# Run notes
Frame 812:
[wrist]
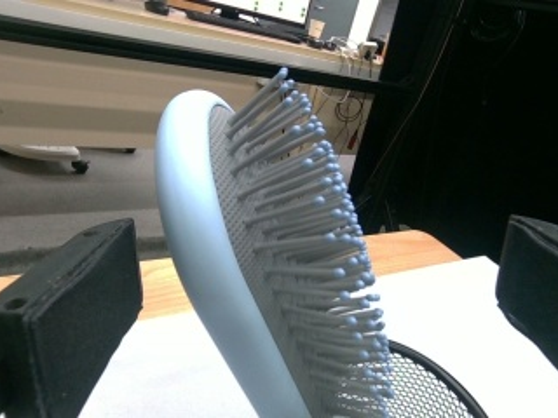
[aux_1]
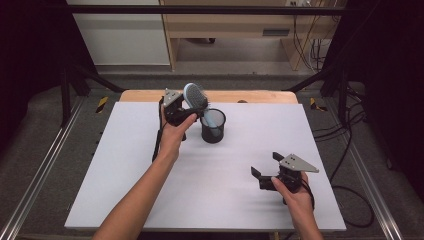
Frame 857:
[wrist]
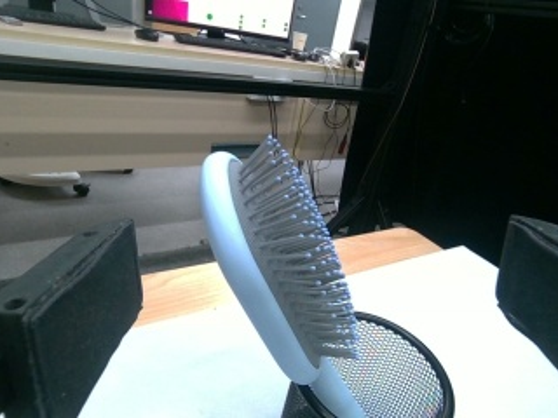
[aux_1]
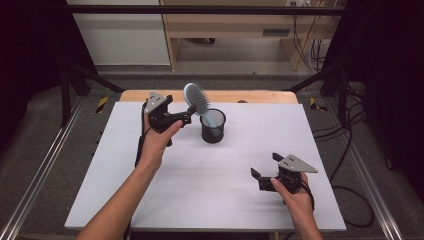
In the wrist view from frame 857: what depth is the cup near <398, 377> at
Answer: The distance between the lens and the cup near <398, 377> is 22.9 cm.
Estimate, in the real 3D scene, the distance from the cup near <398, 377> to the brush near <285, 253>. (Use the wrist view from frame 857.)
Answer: The distance of the cup near <398, 377> from the brush near <285, 253> is about 14.0 cm.
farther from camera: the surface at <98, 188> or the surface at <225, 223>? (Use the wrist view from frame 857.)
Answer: When the surface at <98, 188> and the surface at <225, 223> are compared by camera distance, the farther is the surface at <98, 188>.
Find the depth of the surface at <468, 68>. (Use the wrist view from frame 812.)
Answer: The range from the camera to the surface at <468, 68> is 127.3 cm.
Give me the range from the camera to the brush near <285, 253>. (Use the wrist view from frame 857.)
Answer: The brush near <285, 253> sits 14.4 cm from the camera.
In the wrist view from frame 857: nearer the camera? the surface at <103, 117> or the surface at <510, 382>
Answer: When the surface at <103, 117> and the surface at <510, 382> are compared by distance to the camera, the closer is the surface at <510, 382>.
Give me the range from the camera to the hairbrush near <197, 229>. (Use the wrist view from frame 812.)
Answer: In camera coordinates, the hairbrush near <197, 229> has a depth of 7.4 cm.
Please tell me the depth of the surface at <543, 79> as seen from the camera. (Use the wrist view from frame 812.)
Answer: The scene depth at the surface at <543, 79> is 112.9 cm.
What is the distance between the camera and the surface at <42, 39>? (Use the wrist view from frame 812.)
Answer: The range from the camera to the surface at <42, 39> is 75.0 cm.
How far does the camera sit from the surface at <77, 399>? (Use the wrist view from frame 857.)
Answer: The surface at <77, 399> is at a depth of 6.7 cm.
